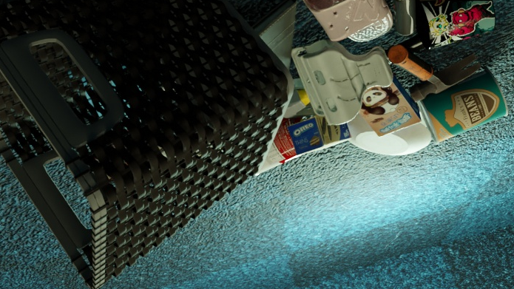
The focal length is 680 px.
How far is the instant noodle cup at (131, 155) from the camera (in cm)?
112.7
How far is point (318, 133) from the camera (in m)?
1.21
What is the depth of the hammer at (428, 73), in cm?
113.7
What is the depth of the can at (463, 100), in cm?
131.2
